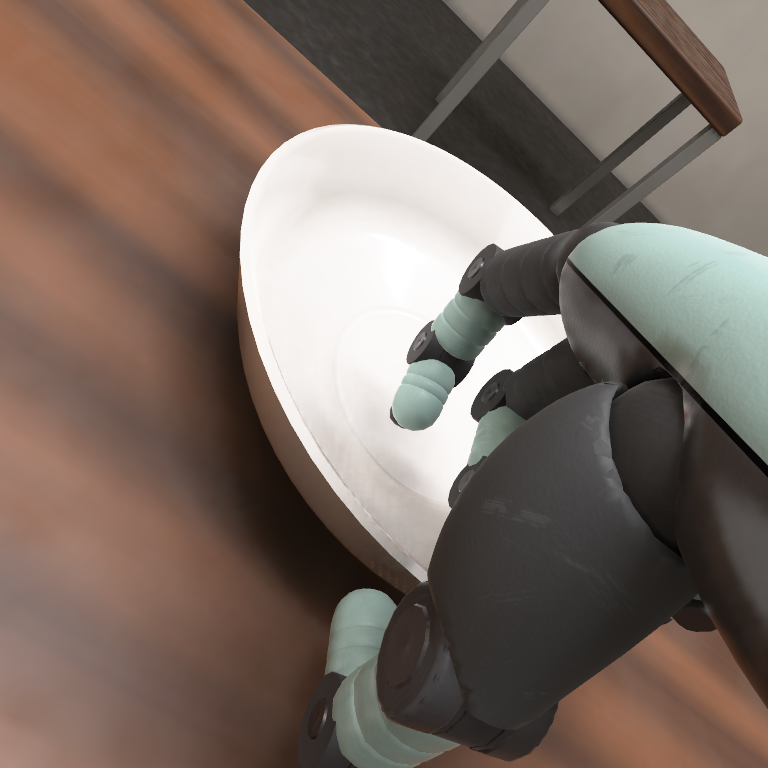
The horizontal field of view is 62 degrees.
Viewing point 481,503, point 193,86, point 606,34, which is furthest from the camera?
point 606,34

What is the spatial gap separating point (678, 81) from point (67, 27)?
1.732 meters

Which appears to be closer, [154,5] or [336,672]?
[336,672]

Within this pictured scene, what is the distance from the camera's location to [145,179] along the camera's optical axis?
0.209m

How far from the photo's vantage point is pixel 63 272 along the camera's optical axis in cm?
17.4

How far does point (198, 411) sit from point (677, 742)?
0.206 metres

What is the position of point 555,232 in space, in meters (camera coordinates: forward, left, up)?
(2.262, -0.602, 0.532)

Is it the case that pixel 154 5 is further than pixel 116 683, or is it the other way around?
pixel 154 5

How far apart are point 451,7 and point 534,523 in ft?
10.285

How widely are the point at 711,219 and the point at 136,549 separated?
338.6 cm

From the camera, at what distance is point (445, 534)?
9.0cm

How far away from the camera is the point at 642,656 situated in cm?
24.4

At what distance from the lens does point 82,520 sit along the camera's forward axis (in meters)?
0.146

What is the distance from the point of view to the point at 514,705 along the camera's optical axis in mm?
86

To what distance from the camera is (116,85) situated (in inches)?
8.73

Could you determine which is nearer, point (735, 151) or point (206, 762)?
point (206, 762)

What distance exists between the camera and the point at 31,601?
0.435 feet

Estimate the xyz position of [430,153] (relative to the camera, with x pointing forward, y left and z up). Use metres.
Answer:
(0.241, -0.017, 0.086)

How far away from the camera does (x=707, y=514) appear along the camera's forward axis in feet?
0.204

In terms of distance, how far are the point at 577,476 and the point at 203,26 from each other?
27.2 centimetres

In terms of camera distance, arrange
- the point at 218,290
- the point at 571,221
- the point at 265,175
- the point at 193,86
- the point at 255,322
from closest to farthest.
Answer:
1. the point at 255,322
2. the point at 265,175
3. the point at 218,290
4. the point at 193,86
5. the point at 571,221

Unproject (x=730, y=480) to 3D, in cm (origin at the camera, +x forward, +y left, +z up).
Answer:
(6.1, -3.3, -0.9)

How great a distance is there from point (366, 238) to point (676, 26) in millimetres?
1902
